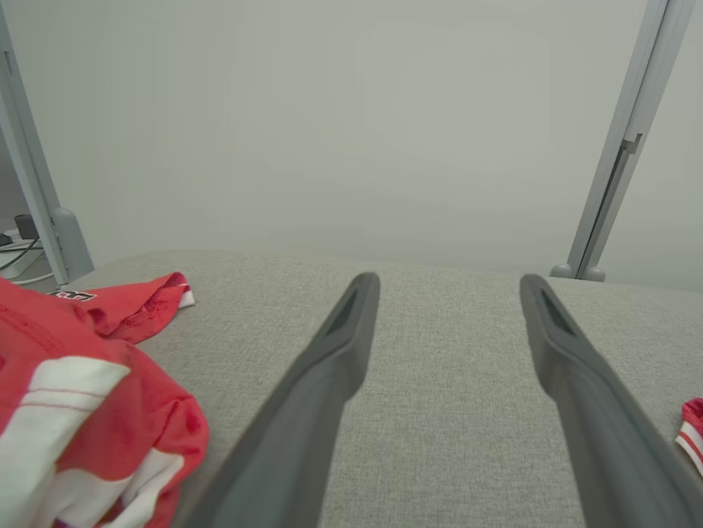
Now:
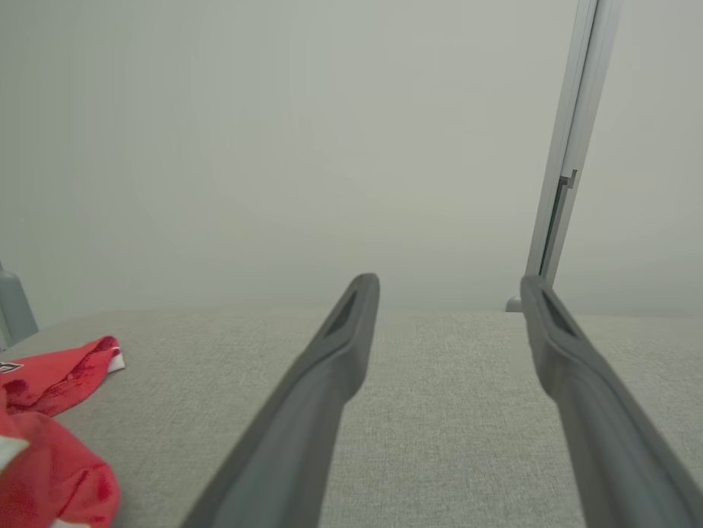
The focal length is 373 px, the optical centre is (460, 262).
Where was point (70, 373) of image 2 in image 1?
[143, 306]
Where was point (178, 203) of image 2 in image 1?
[230, 148]
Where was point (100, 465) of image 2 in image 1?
[187, 398]
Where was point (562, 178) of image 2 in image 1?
[625, 142]
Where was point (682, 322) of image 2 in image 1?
out of view
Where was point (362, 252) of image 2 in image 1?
[410, 208]
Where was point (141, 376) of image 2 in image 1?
[212, 313]
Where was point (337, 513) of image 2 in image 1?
[421, 461]
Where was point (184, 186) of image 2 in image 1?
[236, 131]
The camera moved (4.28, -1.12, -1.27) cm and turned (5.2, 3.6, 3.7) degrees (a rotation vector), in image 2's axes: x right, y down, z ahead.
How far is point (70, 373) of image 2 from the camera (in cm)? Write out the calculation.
In image 1: (143, 306)
Lens distortion: too large to triangulate
Depth by eye: about 27.1 cm
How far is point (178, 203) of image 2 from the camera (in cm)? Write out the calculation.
In image 1: (230, 148)
Lens distortion: too large to triangulate
Depth by eye: about 62.0 cm
